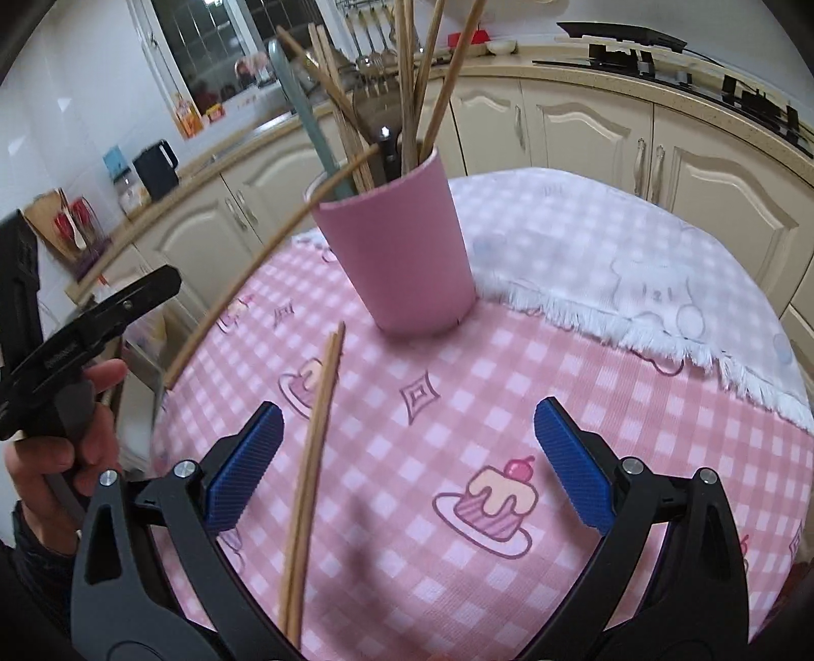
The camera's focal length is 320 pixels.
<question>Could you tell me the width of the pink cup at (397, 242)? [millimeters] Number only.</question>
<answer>72</answer>
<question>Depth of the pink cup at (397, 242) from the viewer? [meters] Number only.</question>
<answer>0.158</answer>
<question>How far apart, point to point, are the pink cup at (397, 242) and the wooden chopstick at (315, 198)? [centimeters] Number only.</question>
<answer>4.8</answer>
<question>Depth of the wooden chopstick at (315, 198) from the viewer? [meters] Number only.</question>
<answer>0.146</answer>
